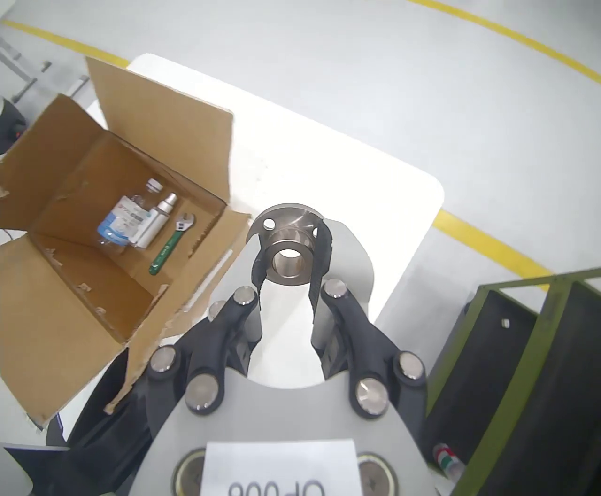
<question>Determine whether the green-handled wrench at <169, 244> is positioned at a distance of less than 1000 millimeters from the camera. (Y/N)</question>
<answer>Y.</answer>
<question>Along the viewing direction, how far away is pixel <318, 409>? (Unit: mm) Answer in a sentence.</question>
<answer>It's 55 millimeters away.</answer>
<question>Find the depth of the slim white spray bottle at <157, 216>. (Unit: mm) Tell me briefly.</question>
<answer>Roughly 469 millimeters.</answer>
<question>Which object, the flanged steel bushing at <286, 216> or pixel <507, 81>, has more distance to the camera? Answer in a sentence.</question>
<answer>Pixel <507, 81> lies farther out.</answer>
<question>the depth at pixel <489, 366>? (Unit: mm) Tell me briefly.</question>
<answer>About 744 millimeters from the camera.</answer>
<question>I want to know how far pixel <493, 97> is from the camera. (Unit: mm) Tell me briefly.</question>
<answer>About 1186 millimeters.</answer>
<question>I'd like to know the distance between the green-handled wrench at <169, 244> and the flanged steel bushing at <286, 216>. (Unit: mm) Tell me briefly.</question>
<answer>Close to 441 millimeters.</answer>
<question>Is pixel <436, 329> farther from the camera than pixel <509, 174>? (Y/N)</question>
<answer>N.</answer>
